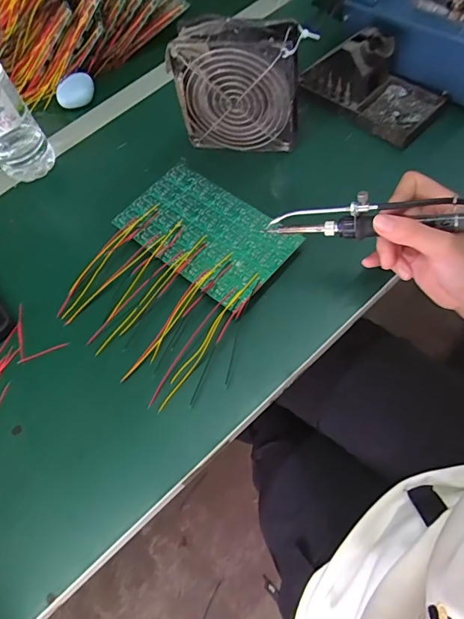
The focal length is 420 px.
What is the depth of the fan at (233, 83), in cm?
43.6
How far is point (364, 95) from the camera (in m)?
0.43
